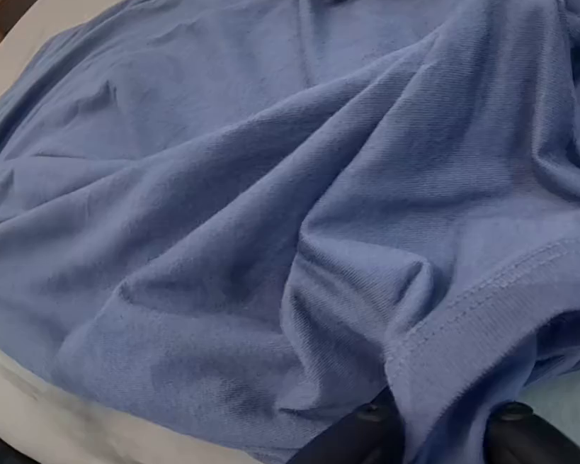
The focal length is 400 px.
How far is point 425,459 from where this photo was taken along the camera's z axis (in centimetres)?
8.2

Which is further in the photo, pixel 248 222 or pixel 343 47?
pixel 343 47

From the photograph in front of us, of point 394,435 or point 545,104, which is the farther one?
point 545,104

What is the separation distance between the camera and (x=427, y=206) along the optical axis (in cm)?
12.4

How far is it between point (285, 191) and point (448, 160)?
57mm

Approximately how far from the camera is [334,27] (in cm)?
19.8

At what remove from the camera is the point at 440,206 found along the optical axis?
12.3 centimetres

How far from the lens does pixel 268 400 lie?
0.134m

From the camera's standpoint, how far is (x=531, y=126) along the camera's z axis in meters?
0.112

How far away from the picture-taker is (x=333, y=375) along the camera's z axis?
0.118 m

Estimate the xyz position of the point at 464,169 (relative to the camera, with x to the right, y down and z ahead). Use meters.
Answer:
(0.056, -0.021, 0.121)

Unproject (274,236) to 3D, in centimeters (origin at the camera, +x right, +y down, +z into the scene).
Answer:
(-0.6, 0.2, 14.7)

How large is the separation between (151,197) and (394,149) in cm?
10.8

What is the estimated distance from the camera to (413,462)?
0.272 ft

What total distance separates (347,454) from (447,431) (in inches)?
1.00

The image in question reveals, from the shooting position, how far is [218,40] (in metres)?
0.237

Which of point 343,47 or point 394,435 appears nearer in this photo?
point 394,435

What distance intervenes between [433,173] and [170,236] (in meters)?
0.116

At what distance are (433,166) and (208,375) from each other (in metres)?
0.109

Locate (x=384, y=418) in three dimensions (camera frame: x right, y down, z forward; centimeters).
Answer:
(1.9, 4.4, 8.7)

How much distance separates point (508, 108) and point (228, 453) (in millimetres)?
176

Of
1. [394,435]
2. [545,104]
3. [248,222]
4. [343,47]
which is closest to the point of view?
[394,435]

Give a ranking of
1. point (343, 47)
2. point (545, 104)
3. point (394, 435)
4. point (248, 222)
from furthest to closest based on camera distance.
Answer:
point (343, 47) > point (248, 222) > point (545, 104) > point (394, 435)
